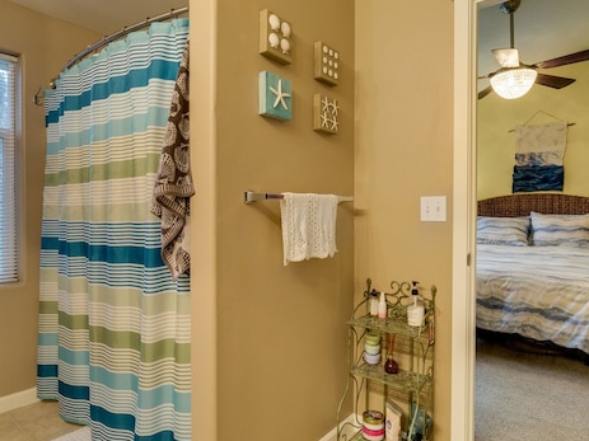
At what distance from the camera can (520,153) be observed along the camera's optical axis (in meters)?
4.79

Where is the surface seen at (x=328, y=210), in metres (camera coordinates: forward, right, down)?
(1.69, 0.15, -0.04)

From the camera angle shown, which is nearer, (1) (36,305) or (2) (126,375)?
(2) (126,375)

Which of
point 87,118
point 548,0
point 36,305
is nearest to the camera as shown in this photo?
point 87,118

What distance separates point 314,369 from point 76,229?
1.40m

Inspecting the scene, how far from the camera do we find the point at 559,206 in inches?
180

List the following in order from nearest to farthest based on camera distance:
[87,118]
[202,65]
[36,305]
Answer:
[202,65], [87,118], [36,305]

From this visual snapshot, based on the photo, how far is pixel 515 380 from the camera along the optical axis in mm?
2686

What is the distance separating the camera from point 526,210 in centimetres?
479

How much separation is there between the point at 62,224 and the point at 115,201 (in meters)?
0.61

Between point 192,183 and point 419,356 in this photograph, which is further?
point 419,356

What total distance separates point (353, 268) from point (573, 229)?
3386 millimetres

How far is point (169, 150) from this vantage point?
1.37 meters

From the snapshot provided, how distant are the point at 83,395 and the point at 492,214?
4.85 meters

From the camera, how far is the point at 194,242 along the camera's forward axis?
139 cm

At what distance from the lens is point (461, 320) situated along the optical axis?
174 centimetres

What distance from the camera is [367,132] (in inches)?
78.4

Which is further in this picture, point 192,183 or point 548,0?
point 548,0

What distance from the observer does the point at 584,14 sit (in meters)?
3.41

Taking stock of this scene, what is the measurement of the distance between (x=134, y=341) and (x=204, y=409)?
564mm

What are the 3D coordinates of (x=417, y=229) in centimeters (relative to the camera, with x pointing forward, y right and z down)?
(185, 58, 4)

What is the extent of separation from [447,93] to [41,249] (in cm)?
238

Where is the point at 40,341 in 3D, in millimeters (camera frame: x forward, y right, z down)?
(2235, -1499, 710)
